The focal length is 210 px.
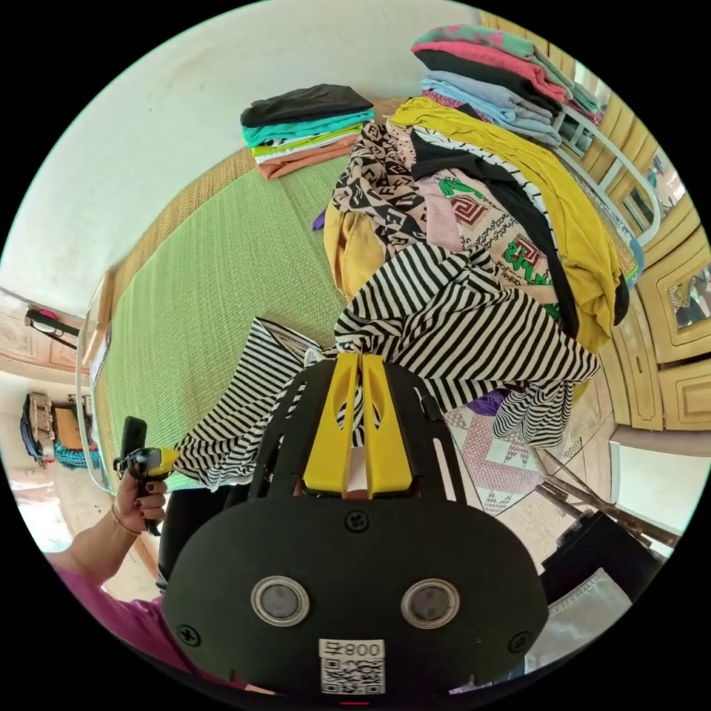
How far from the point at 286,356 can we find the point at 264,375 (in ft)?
0.152

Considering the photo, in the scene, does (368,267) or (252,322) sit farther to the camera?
(252,322)

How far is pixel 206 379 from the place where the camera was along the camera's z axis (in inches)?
12.51

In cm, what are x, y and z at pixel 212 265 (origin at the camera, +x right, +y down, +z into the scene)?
(-30.1, -20.2, 35.6)

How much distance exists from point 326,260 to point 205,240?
35.8 cm

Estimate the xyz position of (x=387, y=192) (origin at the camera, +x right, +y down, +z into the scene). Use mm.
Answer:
(40, -199, 198)

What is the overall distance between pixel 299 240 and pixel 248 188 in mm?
292

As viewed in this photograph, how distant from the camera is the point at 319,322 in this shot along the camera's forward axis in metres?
0.286

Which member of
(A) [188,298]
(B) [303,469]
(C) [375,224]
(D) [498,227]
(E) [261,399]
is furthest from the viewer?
(A) [188,298]

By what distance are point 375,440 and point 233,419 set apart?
29.9 centimetres

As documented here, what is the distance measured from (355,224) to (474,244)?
0.530 feet

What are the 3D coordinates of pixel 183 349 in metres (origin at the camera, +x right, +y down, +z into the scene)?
(-0.353, -0.022, 0.344)

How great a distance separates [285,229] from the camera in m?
0.324

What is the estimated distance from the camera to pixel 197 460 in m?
0.283

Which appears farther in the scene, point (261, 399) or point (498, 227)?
point (261, 399)

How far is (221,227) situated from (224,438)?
0.462 metres

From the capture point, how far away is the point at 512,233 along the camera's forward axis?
0.163 meters

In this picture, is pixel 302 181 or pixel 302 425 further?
pixel 302 181

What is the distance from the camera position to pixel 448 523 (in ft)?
0.138

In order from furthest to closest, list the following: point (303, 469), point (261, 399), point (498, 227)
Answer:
point (261, 399) > point (498, 227) > point (303, 469)

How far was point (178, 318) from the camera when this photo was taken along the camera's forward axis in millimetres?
361

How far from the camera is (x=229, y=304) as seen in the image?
0.329 meters

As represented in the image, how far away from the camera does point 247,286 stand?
0.325 metres
